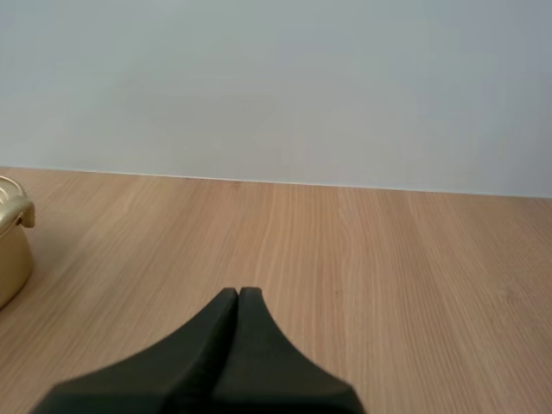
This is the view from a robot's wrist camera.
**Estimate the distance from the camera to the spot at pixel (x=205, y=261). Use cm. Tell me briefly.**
Somewhere near 32.0 cm.

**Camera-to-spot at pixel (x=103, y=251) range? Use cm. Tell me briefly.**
It's about 33.1 cm away.

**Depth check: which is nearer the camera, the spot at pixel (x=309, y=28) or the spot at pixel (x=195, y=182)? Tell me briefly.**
The closer one is the spot at pixel (x=309, y=28).

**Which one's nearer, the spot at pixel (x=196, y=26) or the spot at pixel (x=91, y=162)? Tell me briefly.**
Looks like the spot at pixel (x=196, y=26).

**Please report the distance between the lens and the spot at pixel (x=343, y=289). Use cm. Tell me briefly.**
The spot at pixel (x=343, y=289) sits about 28.9 cm away.

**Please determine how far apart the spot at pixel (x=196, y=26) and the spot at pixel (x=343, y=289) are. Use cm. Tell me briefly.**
Somewhere around 30.1 cm.

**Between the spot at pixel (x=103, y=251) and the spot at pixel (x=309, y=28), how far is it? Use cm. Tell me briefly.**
roughly 30.3 cm

